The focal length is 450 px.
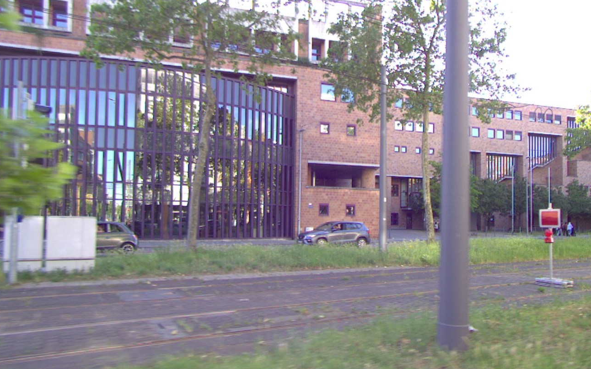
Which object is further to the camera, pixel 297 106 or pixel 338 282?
pixel 297 106

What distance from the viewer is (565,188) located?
248ft

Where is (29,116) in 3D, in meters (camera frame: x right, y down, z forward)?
(-1.90, -0.46, 3.35)

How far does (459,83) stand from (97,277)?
955 cm

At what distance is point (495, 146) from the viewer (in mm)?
72391

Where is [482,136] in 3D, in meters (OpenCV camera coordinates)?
(30.43, -7.53, 71.85)

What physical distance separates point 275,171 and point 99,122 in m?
13.1

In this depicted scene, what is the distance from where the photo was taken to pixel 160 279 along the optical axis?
1100 cm

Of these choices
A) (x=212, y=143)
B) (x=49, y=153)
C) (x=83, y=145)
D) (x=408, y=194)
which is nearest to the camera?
(x=49, y=153)

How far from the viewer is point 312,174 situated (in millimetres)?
43955

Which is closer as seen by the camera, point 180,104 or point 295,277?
point 295,277

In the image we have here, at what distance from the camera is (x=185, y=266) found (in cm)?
1264

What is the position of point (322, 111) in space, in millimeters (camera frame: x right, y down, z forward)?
(2313, -5886, 38141)

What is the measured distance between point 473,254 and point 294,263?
7.34 meters

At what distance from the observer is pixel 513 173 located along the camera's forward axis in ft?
196

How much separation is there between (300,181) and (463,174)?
3271cm

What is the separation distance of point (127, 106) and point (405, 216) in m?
47.6

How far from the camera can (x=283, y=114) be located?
37.4m

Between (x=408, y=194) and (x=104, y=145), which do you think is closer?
(x=104, y=145)

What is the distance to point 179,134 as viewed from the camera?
32189mm

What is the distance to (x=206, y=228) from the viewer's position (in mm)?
32834

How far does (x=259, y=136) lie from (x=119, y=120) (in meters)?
10.0

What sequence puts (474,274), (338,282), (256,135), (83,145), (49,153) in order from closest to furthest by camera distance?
(49,153), (338,282), (474,274), (83,145), (256,135)
